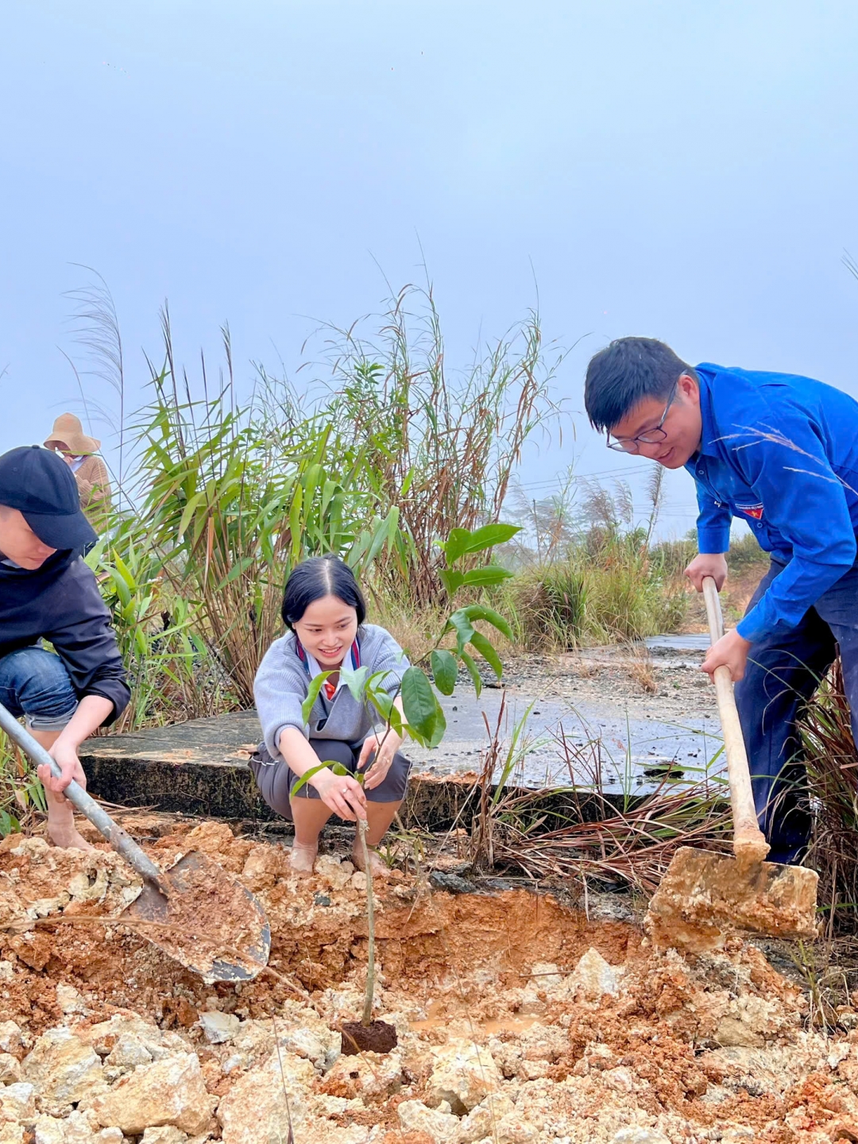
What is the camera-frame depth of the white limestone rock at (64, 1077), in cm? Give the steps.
Opposite edges: (45, 1032), (88, 1097)
Physical span parallel to the image plane ≈ 12.2 cm
Apparent span = √((88 − 45)² + (1097 − 1032)²) = 78 px
Focal length ≈ 1010 px
Depth = focal length × physical span ÷ apparent span = 1010 × 12.2 ÷ 78 = 158.0 cm
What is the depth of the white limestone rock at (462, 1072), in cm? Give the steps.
Opposite edges: (429, 1078), (502, 1078)
Physical span parallel to the image plane ≈ 11.1 cm
Apparent span = 502 − 429 = 73 px
Depth = focal length × physical span ÷ apparent span = 1010 × 11.1 ÷ 73 = 153.6 cm
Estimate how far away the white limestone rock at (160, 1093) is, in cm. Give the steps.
Opposite edges: (91, 1105), (215, 1105)
Physical span parallel to the image plane ≈ 17.7 cm
Apparent span = 215 − 91 = 124 px
Depth = focal length × physical span ÷ apparent span = 1010 × 17.7 ÷ 124 = 144.2 cm
